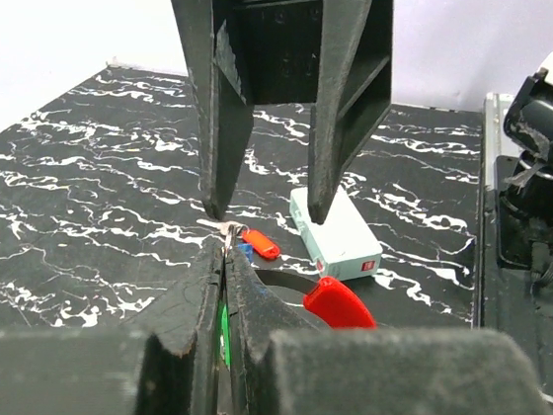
Give me the difference in range between the spot at (100, 140) and the spot at (470, 200), the first being farther. 107 millimetres
Is the spot at (139, 78) or is the spot at (398, 225) the farther one from the camera? the spot at (139, 78)
At what distance from the camera does the spot at (98, 208) appear? 499 millimetres
What's the camera depth reading for the spot at (130, 184)? 538 millimetres
Compute the norm of the vector from the spot at (98, 208) to the spot at (100, 140). 172 millimetres
How far off is the spot at (75, 38) from whoever took this picture? 776 millimetres
What distance separates the spot at (130, 184) from the spot at (398, 225)? 330 millimetres
What is the Euclidean distance between the spot at (75, 38) and the spot at (470, 200)? 732 millimetres
